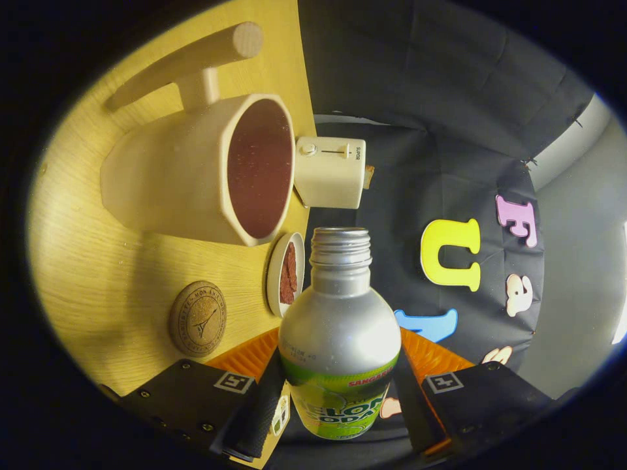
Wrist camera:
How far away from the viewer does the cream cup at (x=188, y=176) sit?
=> 62 mm.
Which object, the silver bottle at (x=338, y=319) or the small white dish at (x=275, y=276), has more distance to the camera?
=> The small white dish.
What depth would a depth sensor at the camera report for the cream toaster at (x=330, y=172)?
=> 406 mm.
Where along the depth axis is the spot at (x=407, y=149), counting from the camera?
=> 850 mm.
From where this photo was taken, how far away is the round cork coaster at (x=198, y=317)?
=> 172 mm.
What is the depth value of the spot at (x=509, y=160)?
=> 843 mm.
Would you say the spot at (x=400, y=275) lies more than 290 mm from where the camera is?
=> Yep.
